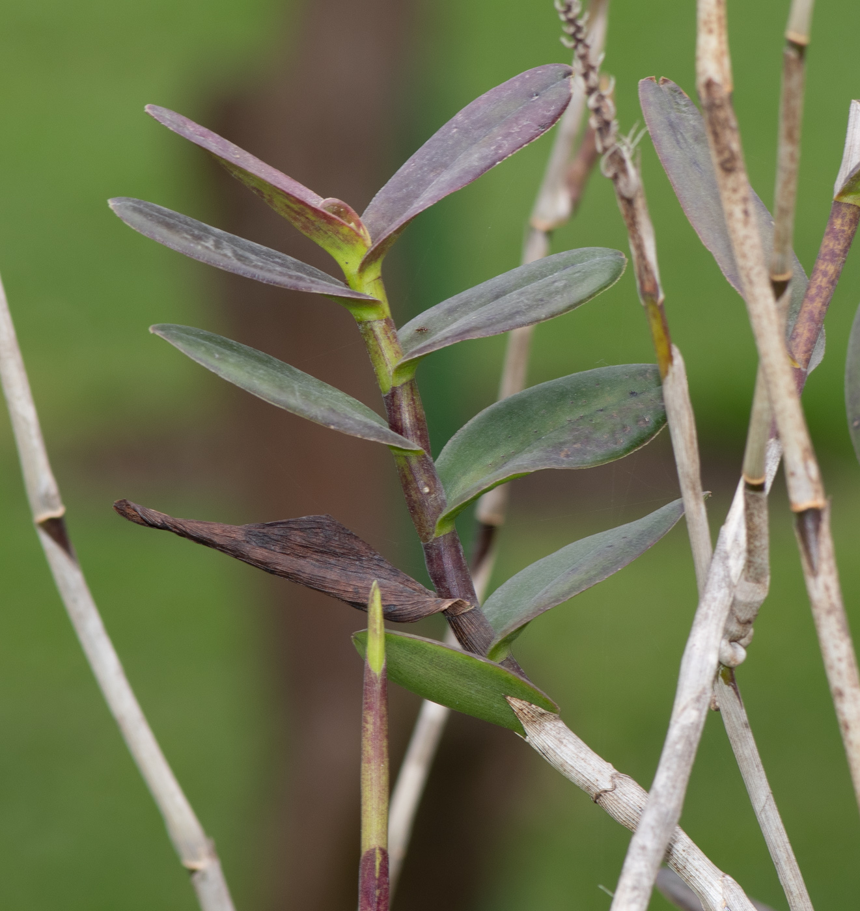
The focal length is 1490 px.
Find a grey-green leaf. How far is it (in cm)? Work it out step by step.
Location: (704, 190)
Edge pixels: (641, 81), (816, 366)
Span in the image = sqrt((816 - 641)^2 + (366 - 81)^2) = 334 px
Actual span ≈ 6.1 cm
Depth = focal length * actual span / span in the image = 1490 * 6.1 / 334 = 27.2 cm
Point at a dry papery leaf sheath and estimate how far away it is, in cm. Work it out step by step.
Location: (308, 557)
Edge pixels: (116, 503), (469, 607)
Span in the image = sqrt((469 - 116)^2 + (607 - 503)^2) = 368 px
Actual span ≈ 6.1 cm
Depth = focal length * actual span / span in the image = 1490 * 6.1 / 368 = 24.7 cm
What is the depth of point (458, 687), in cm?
24.5
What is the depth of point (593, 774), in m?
0.248
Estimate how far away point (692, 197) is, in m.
0.269
